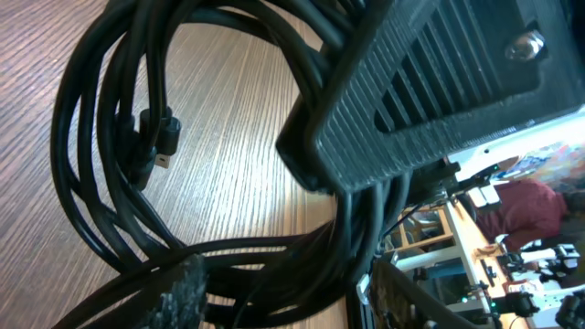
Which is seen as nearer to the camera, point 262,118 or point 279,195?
point 279,195

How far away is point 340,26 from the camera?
64 mm

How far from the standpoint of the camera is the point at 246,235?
0.909 feet

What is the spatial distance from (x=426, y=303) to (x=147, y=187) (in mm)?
203

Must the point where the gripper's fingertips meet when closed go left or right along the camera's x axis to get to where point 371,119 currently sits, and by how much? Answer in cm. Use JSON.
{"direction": "right", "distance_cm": 1.7}

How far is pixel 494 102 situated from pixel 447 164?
1.128ft

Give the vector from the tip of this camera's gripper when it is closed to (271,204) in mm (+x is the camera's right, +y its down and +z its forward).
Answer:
(-22, 9, 233)

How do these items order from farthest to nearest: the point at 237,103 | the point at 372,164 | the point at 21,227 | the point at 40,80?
1. the point at 237,103
2. the point at 40,80
3. the point at 21,227
4. the point at 372,164

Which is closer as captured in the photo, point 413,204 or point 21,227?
point 21,227

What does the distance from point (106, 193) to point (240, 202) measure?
0.122 meters

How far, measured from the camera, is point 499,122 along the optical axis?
7.0 cm

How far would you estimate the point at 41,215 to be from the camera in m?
0.159

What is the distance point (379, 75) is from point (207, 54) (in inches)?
12.73

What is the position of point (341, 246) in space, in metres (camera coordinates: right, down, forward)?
(0.013, 0.021, 0.077)

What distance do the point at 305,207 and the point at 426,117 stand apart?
0.322 m

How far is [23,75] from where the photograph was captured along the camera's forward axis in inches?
7.04

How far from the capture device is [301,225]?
1.171ft

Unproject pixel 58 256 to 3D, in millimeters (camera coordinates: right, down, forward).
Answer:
(-127, 49, 158)

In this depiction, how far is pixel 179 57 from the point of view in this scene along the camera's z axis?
301mm

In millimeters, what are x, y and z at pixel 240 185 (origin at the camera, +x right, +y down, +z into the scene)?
(-52, 20, 298)

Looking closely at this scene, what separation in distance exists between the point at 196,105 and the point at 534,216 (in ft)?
8.765

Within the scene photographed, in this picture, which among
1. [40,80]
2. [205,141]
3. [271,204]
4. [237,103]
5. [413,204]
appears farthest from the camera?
[413,204]

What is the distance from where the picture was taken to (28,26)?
0.193 m

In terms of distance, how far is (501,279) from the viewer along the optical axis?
1700 millimetres

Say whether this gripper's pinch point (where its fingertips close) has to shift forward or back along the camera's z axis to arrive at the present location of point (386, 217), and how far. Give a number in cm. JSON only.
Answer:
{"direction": "back", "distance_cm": 1.8}

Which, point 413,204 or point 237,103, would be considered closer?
point 237,103

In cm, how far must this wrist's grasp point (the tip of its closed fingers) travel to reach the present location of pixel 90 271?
13.7
